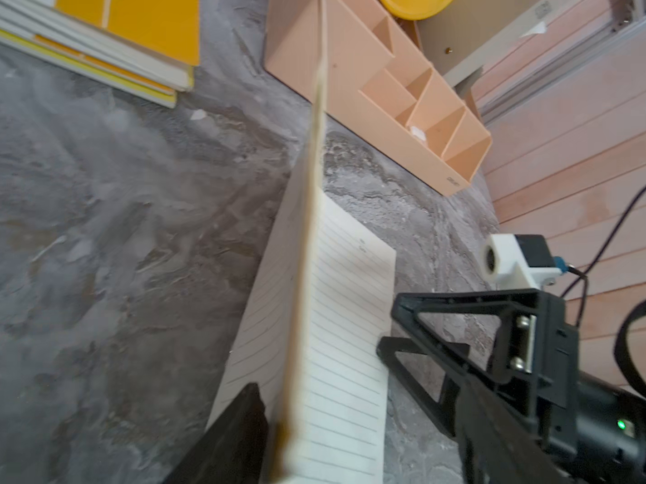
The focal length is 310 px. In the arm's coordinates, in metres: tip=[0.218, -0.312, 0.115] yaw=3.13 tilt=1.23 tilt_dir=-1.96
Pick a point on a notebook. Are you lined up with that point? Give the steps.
Notebook: pixel (316, 318)
Going straight down, the gripper lands at: (214, 410)
Gap right in the picture: about 0.060 m
Gap up in the picture: about 0.058 m
Picture right, in the arm's axes = (cos(yaw), sin(yaw)) = (cos(3.13), sin(3.13)) = (-1.000, 0.012)
Picture up, in the arm's axes = (-sin(yaw), cos(yaw)) = (-0.012, -1.000)
Move = gap right * picture right + gap up * picture up = 0.060 * (-1.000, 0.012) + 0.058 * (-0.012, -1.000) = (-0.061, -0.057) m
Target = tip + move = (0.218, -0.312) + (-0.061, -0.057) = (0.157, -0.369) m
Distance to move = sqrt((-0.061)^2 + (-0.057)^2) = 0.083 m
Lined up (within 0.02 m)? 0.083 >= 0.02, so no
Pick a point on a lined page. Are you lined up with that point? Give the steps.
Lined page: pixel (340, 399)
Going straight down, the gripper lands at: (214, 410)
Gap right in the picture: about 0.086 m
Gap up in the picture: about 0.010 m
Picture right, in the arm's axes = (cos(yaw), sin(yaw)) = (cos(3.13), sin(3.13)) = (-1.000, 0.012)
Picture up, in the arm's axes = (-sin(yaw), cos(yaw)) = (-0.012, -1.000)
Move = gap right * picture right + gap up * picture up = 0.086 * (-1.000, 0.012) + 0.010 * (-0.012, -1.000) = (-0.086, -0.009) m
Target = tip + move = (0.218, -0.312) + (-0.086, -0.009) = (0.132, -0.321) m
Distance to move = sqrt((-0.086)^2 + (-0.009)^2) = 0.086 m
Lined up (within 0.02 m)? 0.086 >= 0.02, so no
